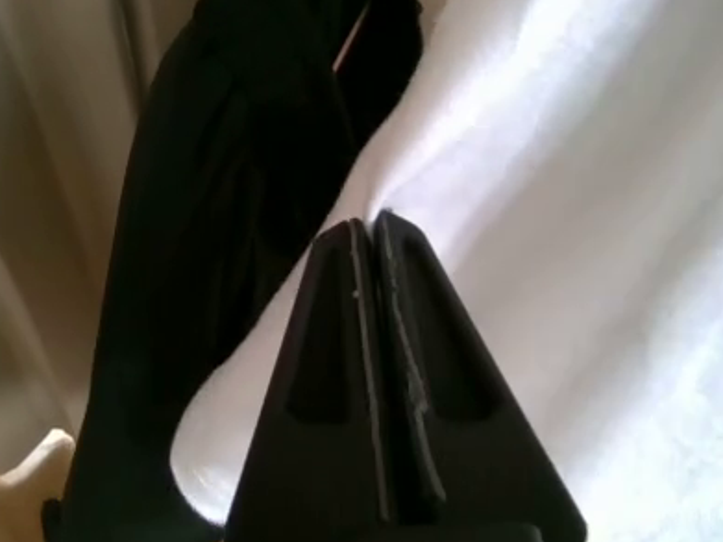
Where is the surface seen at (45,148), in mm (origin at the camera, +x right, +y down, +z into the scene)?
(-327, -126, 593)

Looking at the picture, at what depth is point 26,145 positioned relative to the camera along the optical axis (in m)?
0.575

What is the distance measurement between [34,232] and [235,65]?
1.807 feet

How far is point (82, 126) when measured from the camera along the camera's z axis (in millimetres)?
579

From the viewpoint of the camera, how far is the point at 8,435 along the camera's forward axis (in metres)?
0.997

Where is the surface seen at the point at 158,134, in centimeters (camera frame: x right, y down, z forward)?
(-7.3, -4.9, 20.7)

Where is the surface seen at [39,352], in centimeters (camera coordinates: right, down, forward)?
(-47.4, 11.9, 84.5)

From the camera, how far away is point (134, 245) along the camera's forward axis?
20.8 centimetres

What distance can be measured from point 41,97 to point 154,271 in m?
0.431

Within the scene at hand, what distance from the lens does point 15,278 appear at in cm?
70.2

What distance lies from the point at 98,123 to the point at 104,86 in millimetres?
51

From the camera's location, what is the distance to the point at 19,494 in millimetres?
1074

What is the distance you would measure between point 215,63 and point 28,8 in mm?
368

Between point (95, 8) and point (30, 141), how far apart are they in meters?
0.173

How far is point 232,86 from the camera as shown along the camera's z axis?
22.1 cm

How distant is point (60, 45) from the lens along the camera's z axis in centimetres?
50.3

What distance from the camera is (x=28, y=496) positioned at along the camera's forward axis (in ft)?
3.496
